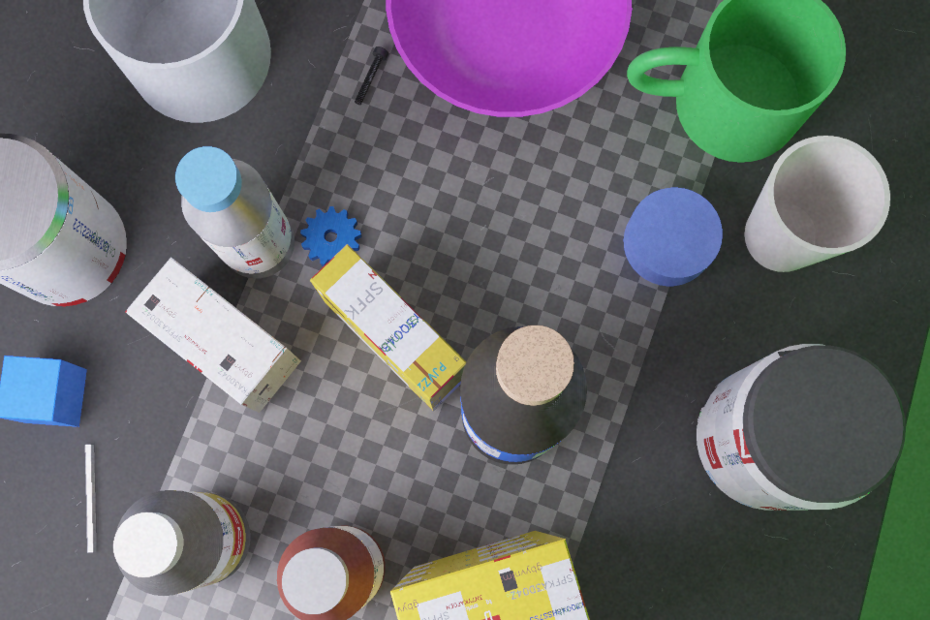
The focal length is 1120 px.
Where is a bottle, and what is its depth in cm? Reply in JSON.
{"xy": [180, 542], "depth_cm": 54.0}
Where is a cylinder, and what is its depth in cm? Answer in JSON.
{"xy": [672, 236], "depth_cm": 66.1}
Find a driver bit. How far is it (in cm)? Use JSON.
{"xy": [90, 498], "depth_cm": 65.7}
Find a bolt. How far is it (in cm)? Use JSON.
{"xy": [379, 56], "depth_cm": 70.0}
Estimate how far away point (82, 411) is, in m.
0.670
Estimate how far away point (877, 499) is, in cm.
66.0
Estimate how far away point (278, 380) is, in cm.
65.4
